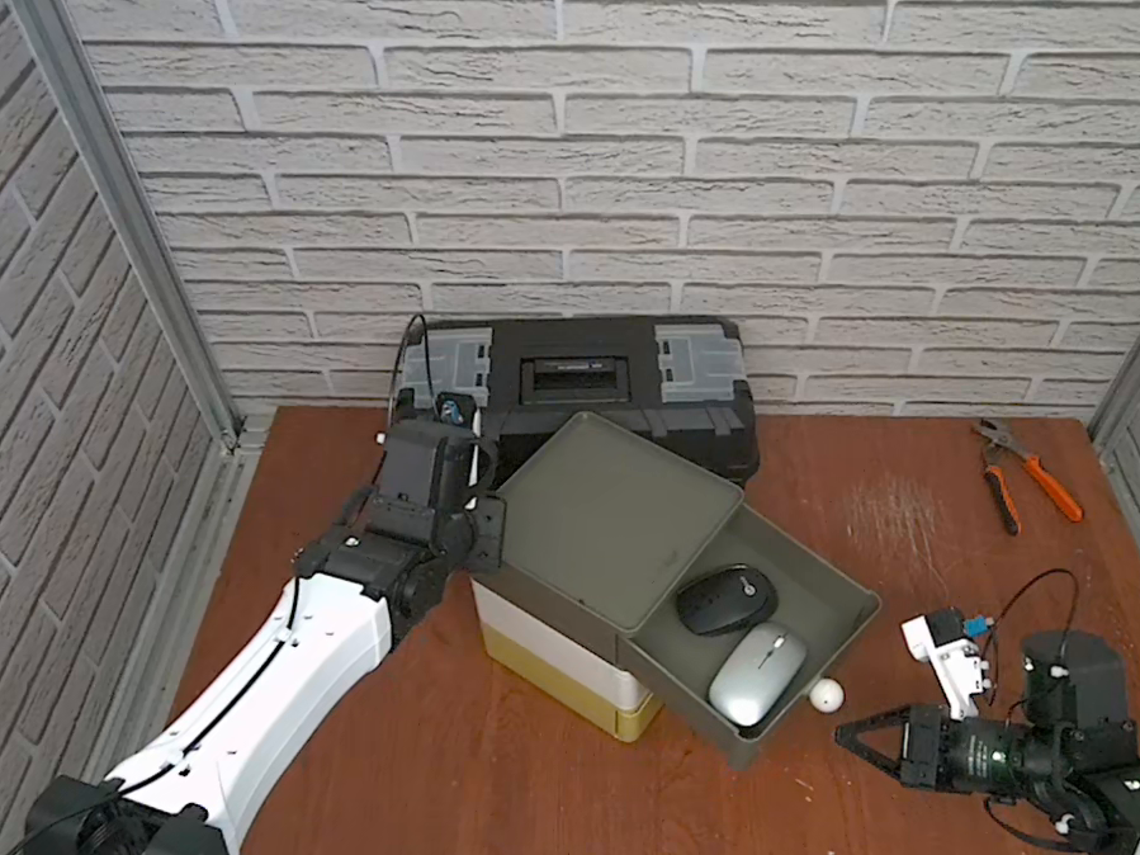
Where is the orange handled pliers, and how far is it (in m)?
(994, 461), 1.197 m
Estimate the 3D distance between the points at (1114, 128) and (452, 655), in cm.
89.3
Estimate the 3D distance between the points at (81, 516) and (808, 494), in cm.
82.5
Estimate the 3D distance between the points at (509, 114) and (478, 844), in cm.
73.0
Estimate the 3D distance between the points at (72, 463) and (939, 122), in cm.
94.8
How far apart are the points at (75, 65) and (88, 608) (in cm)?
53.5
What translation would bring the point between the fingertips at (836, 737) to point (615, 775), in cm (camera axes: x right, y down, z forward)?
-19.0, 7.2, 14.0
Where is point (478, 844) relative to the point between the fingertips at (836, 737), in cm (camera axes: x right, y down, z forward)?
-32.1, 12.5, 9.7
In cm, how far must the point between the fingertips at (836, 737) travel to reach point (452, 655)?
43.9
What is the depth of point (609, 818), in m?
0.900
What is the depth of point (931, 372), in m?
1.206
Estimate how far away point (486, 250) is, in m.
1.068
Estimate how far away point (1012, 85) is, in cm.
91.8
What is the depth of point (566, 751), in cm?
94.2
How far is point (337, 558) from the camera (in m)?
0.596
